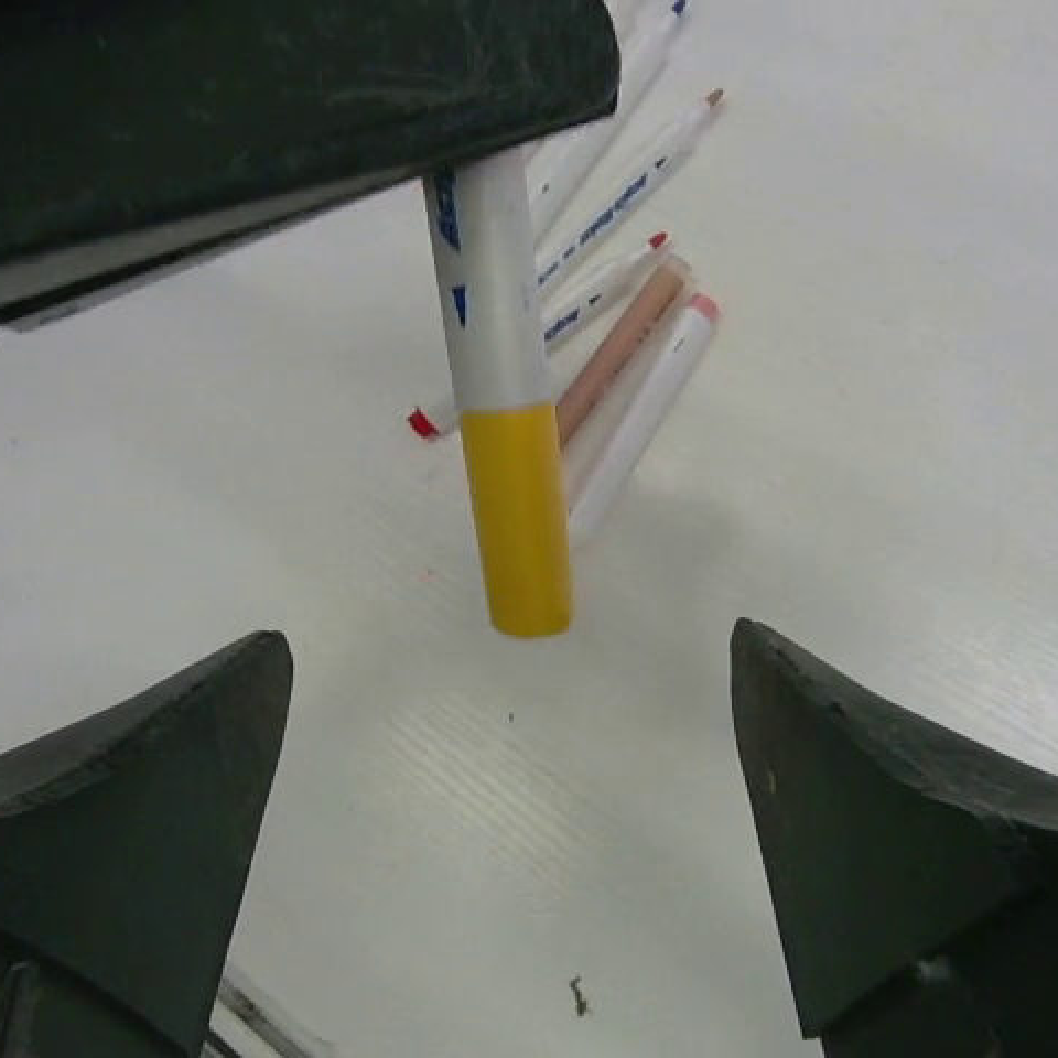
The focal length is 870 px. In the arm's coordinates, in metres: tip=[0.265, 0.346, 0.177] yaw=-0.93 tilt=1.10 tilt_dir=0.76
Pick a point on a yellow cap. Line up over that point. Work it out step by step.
Yellow cap: at (516, 519)
Spot straight below the gripper: (633, 681)
Error right in the image ≈ 0.013 m, after correcting for the viewing angle (in raw pixels, the point is left of the landing spot)
Error up in the image ≈ 0.013 m
Image right, in the arm's axes = (cos(yaw), sin(yaw)) = (cos(-0.93), sin(-0.93)) = (0.598, -0.802)
Image up, in the arm's axes = (-sin(yaw), cos(yaw)) = (0.802, 0.598)
Move = error right × image right + error up × image up = 0.013 × (0.598, -0.802) + 0.013 × (0.802, 0.598) = (0.018, -0.003) m
Target = tip + move = (0.265, 0.346) + (0.018, -0.003) = (0.283, 0.343) m
Distance to move = √(0.018² + (-0.003)²) = 0.018 m
Lined up before moving (within 0.02 m)? 0.018 < 0.02, so yes
